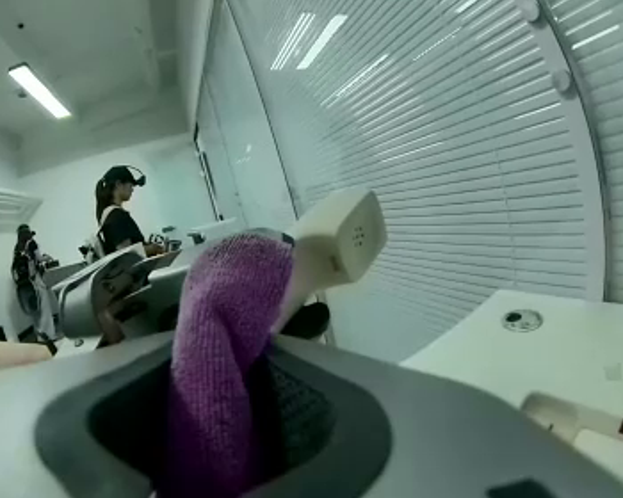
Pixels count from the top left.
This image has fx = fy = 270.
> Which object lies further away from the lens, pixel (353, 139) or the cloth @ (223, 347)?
Pixel (353, 139)
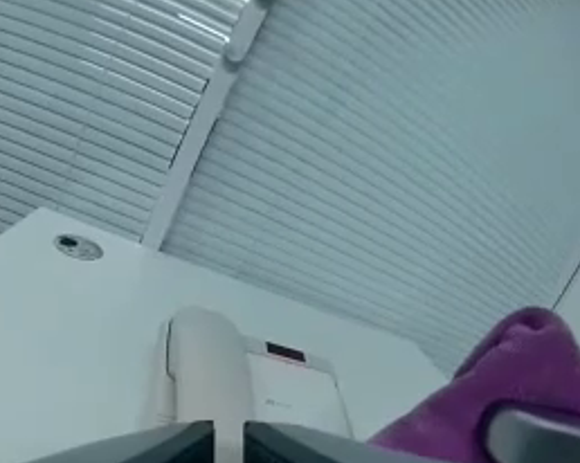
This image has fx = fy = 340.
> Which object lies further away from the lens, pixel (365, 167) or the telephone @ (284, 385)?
Pixel (365, 167)
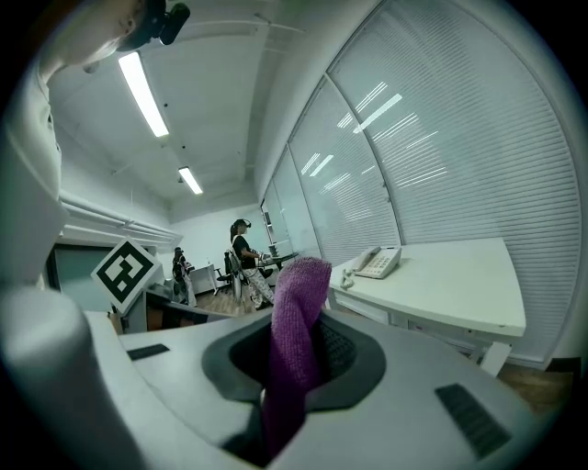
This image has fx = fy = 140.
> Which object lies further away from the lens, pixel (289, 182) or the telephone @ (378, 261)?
Pixel (289, 182)
